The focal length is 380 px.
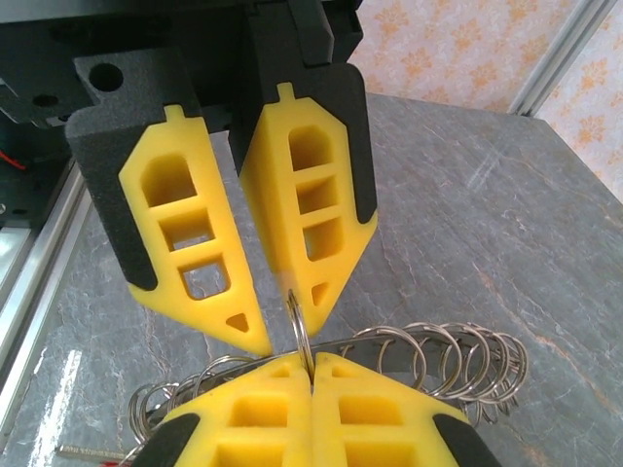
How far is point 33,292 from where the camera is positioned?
28.9 cm

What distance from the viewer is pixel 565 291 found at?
0.413m

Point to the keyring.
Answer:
[458,355]

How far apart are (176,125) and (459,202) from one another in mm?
454

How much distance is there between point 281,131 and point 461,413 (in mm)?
69

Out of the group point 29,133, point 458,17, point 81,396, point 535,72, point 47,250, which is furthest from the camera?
point 535,72

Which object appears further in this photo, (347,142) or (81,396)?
(81,396)

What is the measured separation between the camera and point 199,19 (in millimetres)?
83

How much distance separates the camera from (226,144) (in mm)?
454

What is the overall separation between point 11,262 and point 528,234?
0.533m

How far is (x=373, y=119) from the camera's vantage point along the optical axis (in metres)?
0.579

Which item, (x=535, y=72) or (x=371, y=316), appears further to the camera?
(x=535, y=72)

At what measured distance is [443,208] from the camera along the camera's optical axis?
0.467 m

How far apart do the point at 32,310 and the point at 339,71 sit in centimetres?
30.1

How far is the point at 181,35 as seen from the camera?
8.6 cm

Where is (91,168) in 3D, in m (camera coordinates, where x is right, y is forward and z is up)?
(-0.045, 0.076, 0.012)

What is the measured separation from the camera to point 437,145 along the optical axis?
567 mm

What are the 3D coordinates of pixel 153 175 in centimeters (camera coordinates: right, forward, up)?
(-3.6, 8.4, 1.2)
